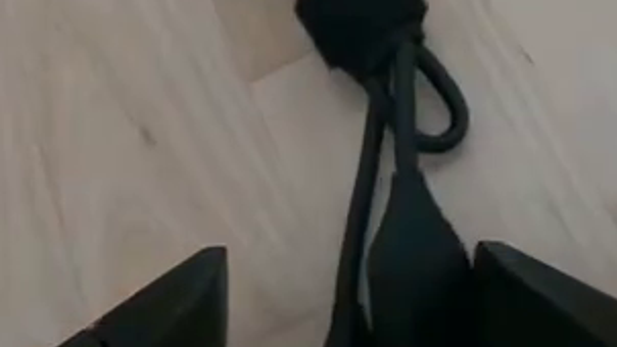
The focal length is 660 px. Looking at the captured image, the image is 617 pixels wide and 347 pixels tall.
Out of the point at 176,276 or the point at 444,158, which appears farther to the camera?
the point at 444,158

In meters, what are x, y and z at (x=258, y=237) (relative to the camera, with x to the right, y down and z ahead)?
(-0.009, 0.012, 0.120)

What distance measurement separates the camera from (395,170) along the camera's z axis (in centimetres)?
10.8

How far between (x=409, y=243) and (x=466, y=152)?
2.2 cm

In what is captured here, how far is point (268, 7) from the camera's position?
13.1 cm

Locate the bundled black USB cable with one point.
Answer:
(383, 227)

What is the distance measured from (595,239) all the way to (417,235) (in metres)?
0.029

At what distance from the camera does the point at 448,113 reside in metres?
0.116

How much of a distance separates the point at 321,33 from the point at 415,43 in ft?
0.054

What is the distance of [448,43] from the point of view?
120 mm

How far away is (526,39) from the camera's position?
117 mm

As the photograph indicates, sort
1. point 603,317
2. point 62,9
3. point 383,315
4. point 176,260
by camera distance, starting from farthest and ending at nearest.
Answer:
point 62,9, point 176,260, point 383,315, point 603,317

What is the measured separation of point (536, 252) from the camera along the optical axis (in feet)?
0.355

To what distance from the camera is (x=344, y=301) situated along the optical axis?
0.107m

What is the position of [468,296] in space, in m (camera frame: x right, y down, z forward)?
(0.025, 0.019, 0.104)

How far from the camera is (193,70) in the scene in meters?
0.132

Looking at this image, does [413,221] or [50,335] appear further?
[50,335]

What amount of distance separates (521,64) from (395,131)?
0.087 ft
